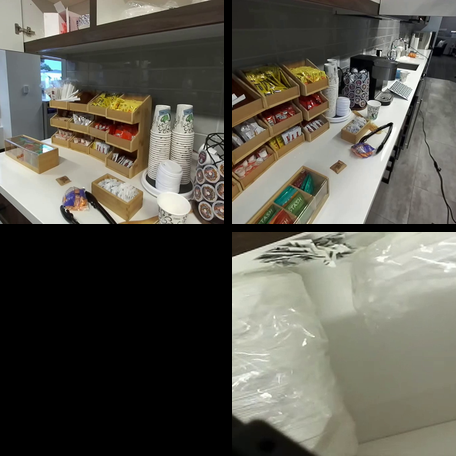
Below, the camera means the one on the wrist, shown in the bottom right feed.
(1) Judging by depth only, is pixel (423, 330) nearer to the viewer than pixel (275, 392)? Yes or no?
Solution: No
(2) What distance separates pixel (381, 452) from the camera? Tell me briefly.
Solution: 0.762 m.
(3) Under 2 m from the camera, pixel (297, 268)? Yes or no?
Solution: Yes
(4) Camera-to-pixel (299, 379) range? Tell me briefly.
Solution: Looks like 0.653 m.
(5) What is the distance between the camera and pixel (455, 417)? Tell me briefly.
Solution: 0.758 m, roughly.
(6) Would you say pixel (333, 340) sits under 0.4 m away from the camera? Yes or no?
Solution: No
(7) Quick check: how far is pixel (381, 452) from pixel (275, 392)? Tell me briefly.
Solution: Estimated: 0.211 m.
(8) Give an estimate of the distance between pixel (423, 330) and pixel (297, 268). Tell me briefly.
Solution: Somewhere around 0.203 m.
